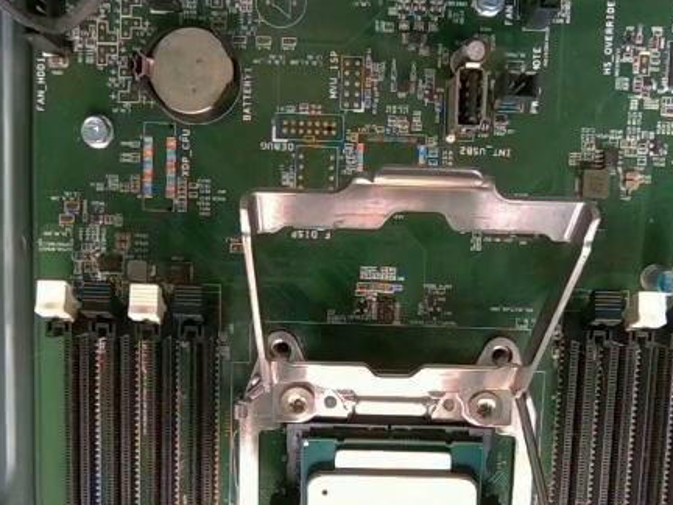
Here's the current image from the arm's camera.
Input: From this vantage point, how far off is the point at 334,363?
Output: 0.152 meters
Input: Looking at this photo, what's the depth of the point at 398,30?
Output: 0.158 meters
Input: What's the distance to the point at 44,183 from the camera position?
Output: 0.159 meters
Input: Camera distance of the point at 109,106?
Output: 0.159 meters
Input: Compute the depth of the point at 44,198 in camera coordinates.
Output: 0.159 meters
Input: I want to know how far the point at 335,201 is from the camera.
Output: 0.150 meters
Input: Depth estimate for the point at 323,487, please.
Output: 0.147 meters
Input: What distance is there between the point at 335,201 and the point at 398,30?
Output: 0.046 meters
